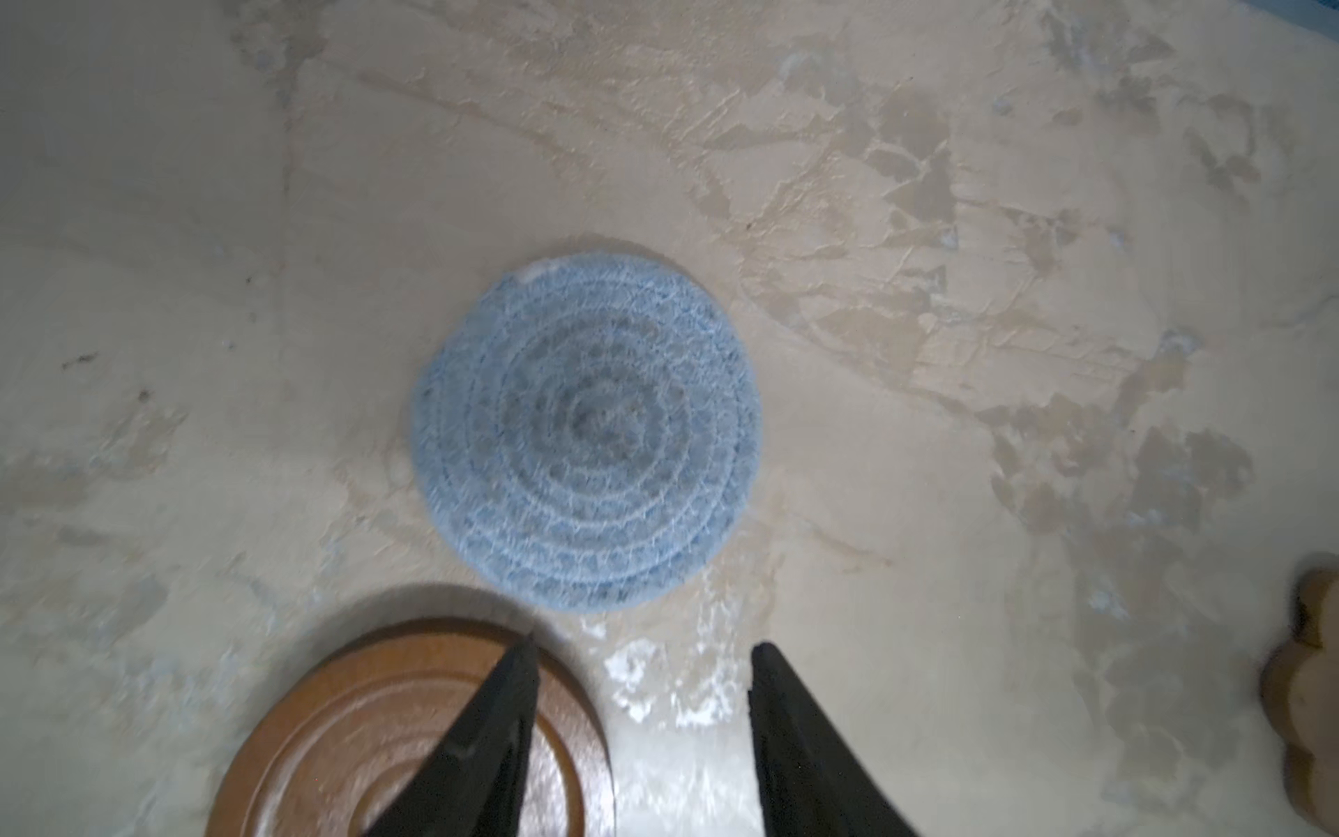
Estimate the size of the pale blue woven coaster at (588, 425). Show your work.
Physical span ≈ 11.0 cm
Opposite edges: (483, 574), (702, 290)
Span in the image = √((702 − 483)² + (574 − 290)²) = 359 px
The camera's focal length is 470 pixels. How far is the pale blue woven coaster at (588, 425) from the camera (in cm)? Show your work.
Depth = focal length × physical span ÷ span in the image = 470 × 11.0 ÷ 359 = 14.4 cm
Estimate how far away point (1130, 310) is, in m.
0.187
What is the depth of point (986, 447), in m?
0.175
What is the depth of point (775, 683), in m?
0.079
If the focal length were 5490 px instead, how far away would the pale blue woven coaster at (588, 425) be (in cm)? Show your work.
Depth = focal length × physical span ÷ span in the image = 5490 × 11.0 ÷ 359 = 168.2 cm
